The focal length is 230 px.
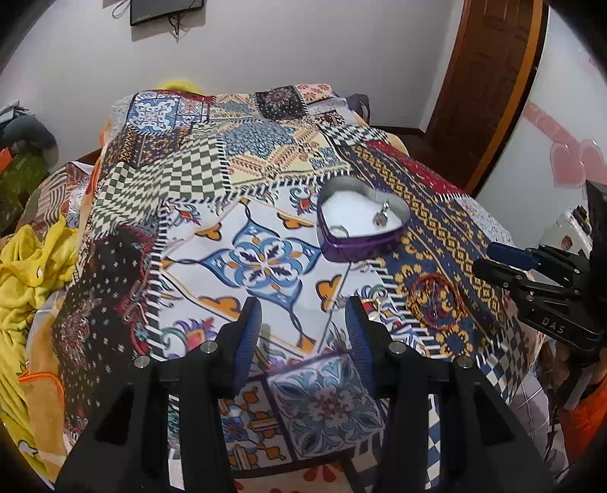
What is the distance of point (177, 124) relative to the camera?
1.481ft

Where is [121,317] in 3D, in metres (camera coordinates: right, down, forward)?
(-0.143, 0.057, 0.134)

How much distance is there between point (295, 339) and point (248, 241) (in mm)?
116

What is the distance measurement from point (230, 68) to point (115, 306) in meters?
1.393

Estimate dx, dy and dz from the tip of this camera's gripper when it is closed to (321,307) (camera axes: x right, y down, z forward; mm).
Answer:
(15, 18, 59)

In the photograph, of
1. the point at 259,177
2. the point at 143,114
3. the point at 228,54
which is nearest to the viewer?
the point at 259,177

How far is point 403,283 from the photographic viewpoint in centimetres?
20.7

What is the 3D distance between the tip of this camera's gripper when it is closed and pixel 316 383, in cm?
5.5

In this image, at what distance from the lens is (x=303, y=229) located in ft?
0.819

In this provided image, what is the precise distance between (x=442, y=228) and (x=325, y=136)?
0.238 m

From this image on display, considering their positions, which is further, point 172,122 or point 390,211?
point 172,122

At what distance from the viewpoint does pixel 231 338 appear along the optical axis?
83 millimetres

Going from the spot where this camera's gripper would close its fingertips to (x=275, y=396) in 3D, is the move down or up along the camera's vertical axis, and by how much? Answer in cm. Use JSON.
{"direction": "down", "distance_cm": 6.1}

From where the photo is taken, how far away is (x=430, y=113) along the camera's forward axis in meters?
1.701

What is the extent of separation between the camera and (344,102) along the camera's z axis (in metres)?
0.651

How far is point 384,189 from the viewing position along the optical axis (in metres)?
0.296

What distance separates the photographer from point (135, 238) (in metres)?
0.200

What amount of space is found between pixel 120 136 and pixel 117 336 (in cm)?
47.0

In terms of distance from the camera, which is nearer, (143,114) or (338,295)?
(338,295)

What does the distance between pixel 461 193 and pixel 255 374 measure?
1.281ft

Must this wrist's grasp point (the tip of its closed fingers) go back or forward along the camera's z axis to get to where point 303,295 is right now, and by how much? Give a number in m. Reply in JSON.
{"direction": "forward", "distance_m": 0.063}

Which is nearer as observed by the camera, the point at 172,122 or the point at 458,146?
the point at 172,122

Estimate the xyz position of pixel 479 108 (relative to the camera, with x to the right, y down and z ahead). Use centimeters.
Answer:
(135.0, -105.4, 118.7)

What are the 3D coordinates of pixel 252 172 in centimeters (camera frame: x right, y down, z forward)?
(-6.8, -9.5, 29.3)

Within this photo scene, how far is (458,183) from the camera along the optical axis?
161.7 centimetres

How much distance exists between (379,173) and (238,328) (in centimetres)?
29.7

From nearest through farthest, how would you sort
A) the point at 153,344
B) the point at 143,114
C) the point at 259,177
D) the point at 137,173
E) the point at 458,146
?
the point at 153,344
the point at 259,177
the point at 137,173
the point at 143,114
the point at 458,146
